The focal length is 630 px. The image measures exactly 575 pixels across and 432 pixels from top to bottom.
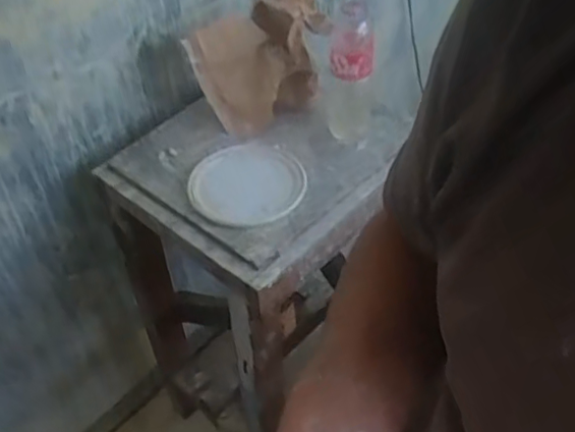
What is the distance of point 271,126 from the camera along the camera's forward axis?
1065 millimetres

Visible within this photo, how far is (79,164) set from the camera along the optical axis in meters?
1.114

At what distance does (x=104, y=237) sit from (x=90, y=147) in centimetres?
20.6

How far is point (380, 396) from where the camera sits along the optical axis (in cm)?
34.2

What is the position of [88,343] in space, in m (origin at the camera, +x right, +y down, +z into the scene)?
(-0.438, 0.280, 1.343)

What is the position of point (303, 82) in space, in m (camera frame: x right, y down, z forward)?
(0.026, -0.219, 1.063)

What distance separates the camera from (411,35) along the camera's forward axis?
1.941 m

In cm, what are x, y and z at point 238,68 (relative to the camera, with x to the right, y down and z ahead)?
(-8.2, -24.3, 106.6)

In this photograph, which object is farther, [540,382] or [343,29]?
[343,29]

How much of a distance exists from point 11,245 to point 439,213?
3.151 feet

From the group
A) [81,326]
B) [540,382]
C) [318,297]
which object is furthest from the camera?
[318,297]

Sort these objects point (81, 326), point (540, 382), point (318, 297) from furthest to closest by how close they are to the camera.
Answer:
point (318, 297), point (81, 326), point (540, 382)

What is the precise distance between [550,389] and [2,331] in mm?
1116

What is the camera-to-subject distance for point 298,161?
1022 mm

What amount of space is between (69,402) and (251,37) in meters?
0.881

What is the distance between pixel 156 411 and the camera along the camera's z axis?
1.608 meters

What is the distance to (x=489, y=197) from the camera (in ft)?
0.881

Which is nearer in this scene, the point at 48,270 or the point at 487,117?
the point at 487,117

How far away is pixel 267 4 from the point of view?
1069 millimetres

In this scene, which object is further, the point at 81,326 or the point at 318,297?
the point at 318,297

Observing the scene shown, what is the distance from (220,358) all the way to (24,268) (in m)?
0.784

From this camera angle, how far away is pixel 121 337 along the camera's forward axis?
4.602 ft

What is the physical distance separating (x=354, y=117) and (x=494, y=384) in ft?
2.746
